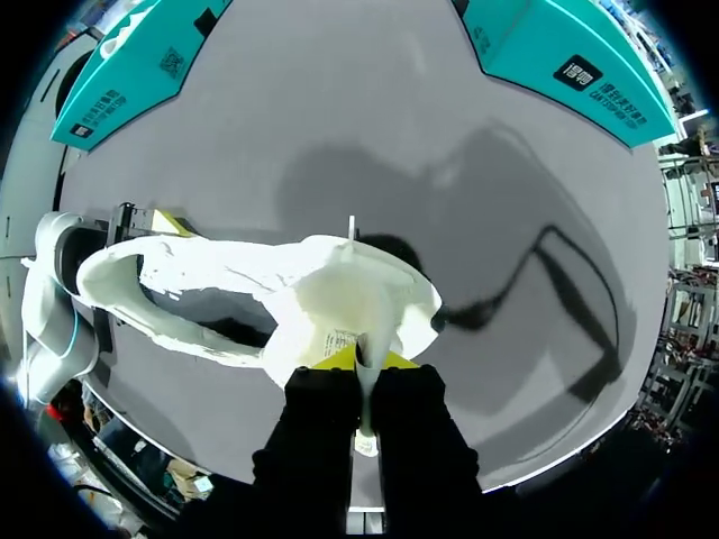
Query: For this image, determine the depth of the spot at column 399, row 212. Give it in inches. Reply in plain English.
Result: It's 7.8 in away.
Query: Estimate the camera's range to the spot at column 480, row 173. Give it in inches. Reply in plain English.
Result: 7.7 in from the camera.
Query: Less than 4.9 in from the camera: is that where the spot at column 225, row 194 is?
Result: No
